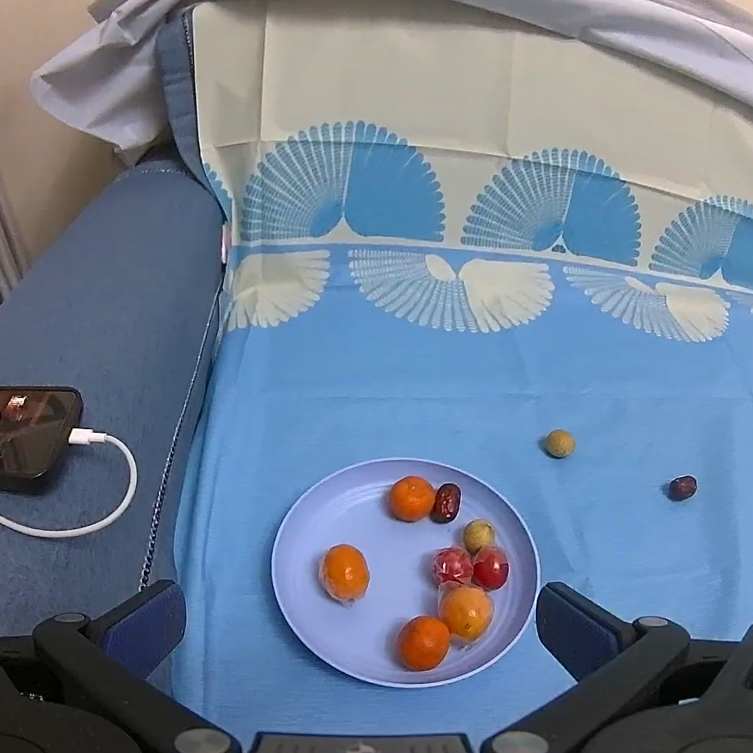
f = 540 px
direct distance the plate located at <301, 552>–the date located at <682, 488> - 14.0 in.
width across the plate located at <301, 552> - 7.9 in.
depth reading for the date located at <682, 488> - 17.7 in.
the plate located at <301, 552> distance to camera - 16.2 in.
